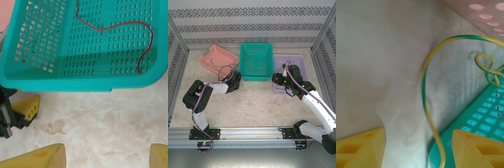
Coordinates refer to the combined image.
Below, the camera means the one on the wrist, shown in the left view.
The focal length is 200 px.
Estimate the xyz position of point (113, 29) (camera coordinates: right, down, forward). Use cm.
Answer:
(5.4, -9.8, 35.9)

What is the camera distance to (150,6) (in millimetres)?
329

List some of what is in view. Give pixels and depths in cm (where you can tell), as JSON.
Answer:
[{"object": "teal basket", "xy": [86, 86], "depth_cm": 23.4}, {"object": "red cable", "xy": [106, 28]}]

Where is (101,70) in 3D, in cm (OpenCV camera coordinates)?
(3.1, -2.4, 35.2)

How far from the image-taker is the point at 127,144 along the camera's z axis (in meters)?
0.298

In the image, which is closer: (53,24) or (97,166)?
(97,166)

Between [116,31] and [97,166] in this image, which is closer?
[97,166]

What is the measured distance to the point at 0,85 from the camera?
32.4 cm

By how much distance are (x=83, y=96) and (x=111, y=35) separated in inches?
4.76

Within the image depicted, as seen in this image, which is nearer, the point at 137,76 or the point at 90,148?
the point at 137,76

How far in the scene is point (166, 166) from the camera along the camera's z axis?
68 millimetres

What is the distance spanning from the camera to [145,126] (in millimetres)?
289

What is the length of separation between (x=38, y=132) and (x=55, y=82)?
17.2 centimetres

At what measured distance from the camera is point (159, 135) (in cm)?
27.6

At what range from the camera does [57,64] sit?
1.320 feet

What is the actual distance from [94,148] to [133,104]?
95 millimetres

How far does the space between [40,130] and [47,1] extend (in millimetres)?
247

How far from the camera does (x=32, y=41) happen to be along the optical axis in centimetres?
36.4
